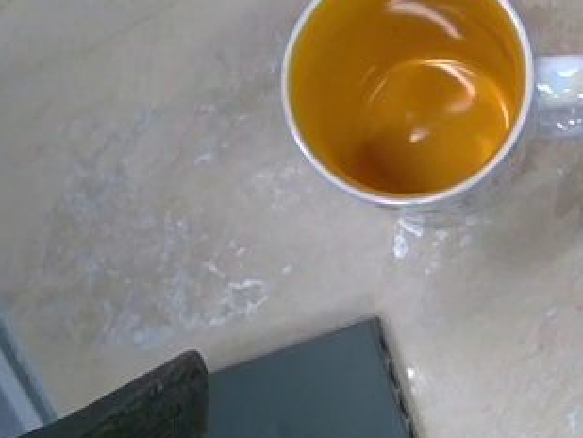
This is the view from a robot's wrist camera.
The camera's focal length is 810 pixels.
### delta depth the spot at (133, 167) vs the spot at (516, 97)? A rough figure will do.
15 cm

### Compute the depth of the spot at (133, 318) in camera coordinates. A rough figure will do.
42 cm

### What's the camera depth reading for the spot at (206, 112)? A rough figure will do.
42 cm

